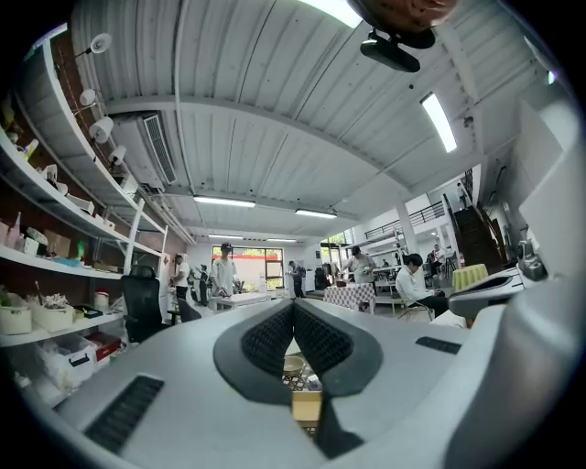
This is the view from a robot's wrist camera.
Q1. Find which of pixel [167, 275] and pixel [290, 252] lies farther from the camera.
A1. Pixel [290, 252].

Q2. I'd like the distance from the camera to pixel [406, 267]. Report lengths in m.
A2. Approx. 1.48 metres.

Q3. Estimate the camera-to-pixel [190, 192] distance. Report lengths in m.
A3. Approx. 2.39 metres.

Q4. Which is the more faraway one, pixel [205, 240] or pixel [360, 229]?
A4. Pixel [360, 229].

